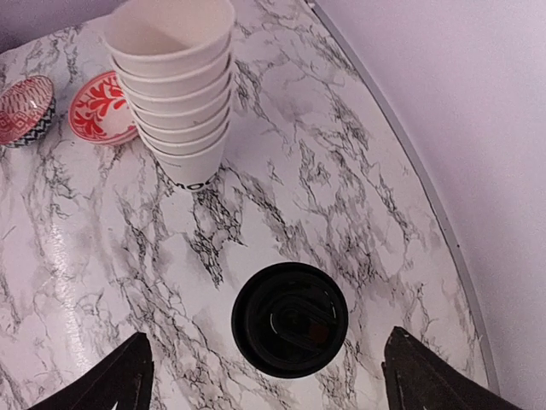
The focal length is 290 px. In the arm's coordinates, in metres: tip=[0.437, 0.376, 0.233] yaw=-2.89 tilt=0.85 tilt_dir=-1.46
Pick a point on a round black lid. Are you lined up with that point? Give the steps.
Round black lid: at (290, 319)
Spot straight below the gripper: (244, 334)
Error right in the picture: about 0.033 m
Error up in the picture: about 0.010 m
Picture right, in the arm's axes = (cos(yaw), sin(yaw)) = (cos(-2.89), sin(-2.89)) = (-0.969, -0.249)
Picture up, in the arm's axes = (-sin(yaw), cos(yaw)) = (0.249, -0.969)
Move = error right * picture right + error up * picture up = 0.033 * (-0.969, -0.249) + 0.010 * (0.249, -0.969) = (-0.029, -0.018) m
New position = tip + move = (0.437, 0.376) + (-0.029, -0.018) = (0.408, 0.358) m
Distance to move = sqrt((-0.029)^2 + (-0.018)^2) = 0.034 m
Lined up (within 0.02 m)? 0.034 >= 0.02, so no
